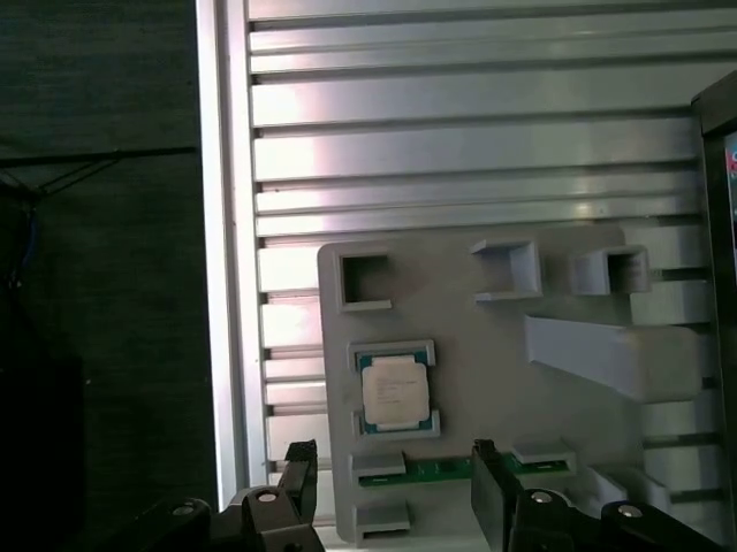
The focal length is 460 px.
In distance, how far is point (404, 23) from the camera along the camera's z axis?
0.333 meters

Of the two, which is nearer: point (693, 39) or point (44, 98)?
point (693, 39)

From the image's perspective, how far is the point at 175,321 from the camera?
1.175 m

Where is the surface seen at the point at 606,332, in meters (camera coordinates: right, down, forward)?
(0.109, 0.024, 0.206)

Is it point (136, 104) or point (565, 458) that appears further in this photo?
point (136, 104)

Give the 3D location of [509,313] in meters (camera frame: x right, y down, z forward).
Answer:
(0.100, 0.023, 0.320)

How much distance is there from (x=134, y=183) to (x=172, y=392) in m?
0.556

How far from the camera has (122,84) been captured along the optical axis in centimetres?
120.6

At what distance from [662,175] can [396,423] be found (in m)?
0.262

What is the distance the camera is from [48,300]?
3.862ft

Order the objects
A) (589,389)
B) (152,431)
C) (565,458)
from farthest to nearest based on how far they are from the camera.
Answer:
(152,431) > (589,389) > (565,458)

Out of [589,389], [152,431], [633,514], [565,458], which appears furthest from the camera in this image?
[152,431]

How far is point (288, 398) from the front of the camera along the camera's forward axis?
12.78 inches

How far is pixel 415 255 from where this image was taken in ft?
1.058

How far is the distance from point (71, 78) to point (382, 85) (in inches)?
49.32

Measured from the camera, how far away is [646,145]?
0.330 m

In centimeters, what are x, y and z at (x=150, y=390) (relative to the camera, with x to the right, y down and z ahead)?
(-55.3, 28.1, 116.3)

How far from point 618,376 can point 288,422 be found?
21.8 cm

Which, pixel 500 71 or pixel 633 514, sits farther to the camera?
pixel 500 71

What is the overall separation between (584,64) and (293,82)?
0.703 ft

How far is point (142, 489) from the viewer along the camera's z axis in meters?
1.151

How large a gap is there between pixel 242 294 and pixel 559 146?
9.95 inches

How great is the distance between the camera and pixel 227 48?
0.334 m
